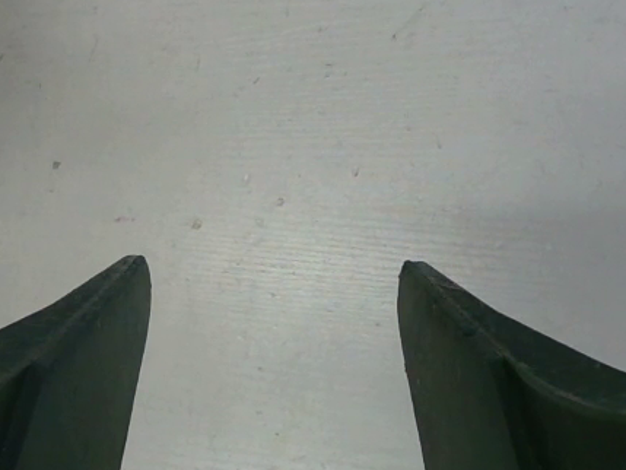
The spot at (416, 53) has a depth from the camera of 29.4 cm.
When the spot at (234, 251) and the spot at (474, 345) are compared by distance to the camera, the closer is the spot at (474, 345).
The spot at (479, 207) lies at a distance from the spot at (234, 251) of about 11.3 cm.
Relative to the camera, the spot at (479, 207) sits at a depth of 27.4 cm.
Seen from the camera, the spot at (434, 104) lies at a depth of 28.7 cm.
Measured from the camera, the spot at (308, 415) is 27.7 cm away.
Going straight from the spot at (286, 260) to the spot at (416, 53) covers 11.4 cm.
